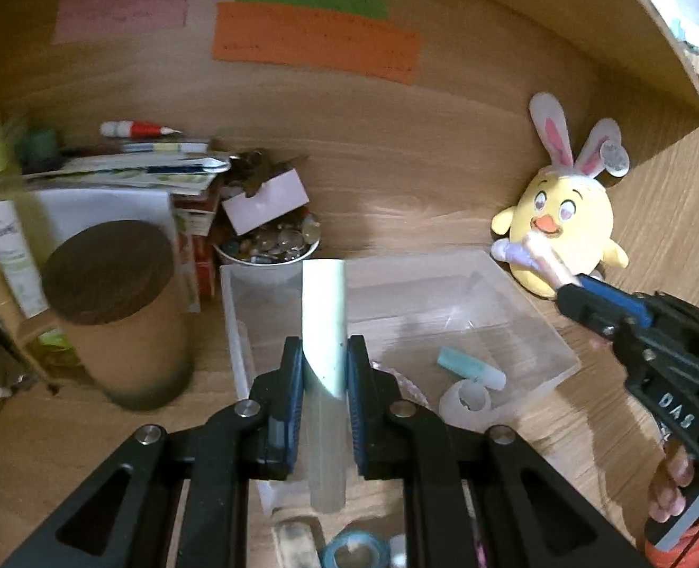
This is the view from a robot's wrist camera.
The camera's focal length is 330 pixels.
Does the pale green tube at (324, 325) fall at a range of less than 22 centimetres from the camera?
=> Yes
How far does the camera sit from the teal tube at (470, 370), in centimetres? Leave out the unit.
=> 27.5
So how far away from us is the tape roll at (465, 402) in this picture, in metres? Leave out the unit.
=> 0.245
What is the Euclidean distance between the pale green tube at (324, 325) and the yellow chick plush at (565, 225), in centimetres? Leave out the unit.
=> 36.5
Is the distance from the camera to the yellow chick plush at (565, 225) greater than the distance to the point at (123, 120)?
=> Yes
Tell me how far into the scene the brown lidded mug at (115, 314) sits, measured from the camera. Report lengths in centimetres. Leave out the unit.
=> 13.3
